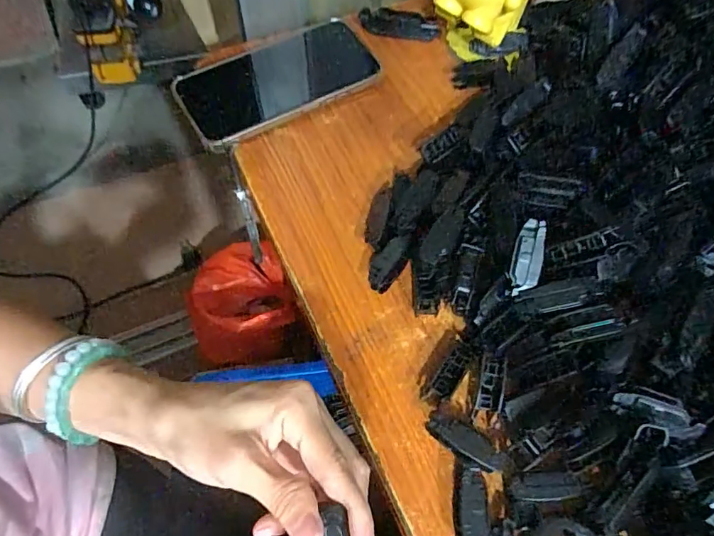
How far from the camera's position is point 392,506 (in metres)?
0.281

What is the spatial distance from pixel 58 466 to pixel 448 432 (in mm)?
294

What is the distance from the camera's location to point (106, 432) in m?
0.260

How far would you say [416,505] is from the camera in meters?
0.281

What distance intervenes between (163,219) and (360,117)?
804 millimetres

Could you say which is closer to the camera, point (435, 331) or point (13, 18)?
point (435, 331)

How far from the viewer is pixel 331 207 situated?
1.262ft

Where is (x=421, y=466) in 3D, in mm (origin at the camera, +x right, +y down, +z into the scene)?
(40, 123, 292)

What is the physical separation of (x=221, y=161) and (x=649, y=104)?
917 mm

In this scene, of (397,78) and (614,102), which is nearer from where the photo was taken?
(614,102)

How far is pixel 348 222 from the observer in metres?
0.379

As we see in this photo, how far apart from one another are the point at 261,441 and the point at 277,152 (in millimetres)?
255

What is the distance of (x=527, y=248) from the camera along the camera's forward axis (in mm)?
301

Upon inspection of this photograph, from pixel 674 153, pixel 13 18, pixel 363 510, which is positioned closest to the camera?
pixel 363 510

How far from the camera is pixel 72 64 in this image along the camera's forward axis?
1.373 metres

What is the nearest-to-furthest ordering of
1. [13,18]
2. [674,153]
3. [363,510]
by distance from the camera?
1. [363,510]
2. [674,153]
3. [13,18]

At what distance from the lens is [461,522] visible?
10.37 inches

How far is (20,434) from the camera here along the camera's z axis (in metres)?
0.353

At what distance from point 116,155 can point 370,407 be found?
3.387 feet

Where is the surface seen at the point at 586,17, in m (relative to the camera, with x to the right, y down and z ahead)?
(0.197, -0.213, 0.436)

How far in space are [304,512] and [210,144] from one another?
29.0 centimetres

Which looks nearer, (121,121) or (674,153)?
(674,153)

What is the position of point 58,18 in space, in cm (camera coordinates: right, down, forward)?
(-84.2, -69.8, 143.9)
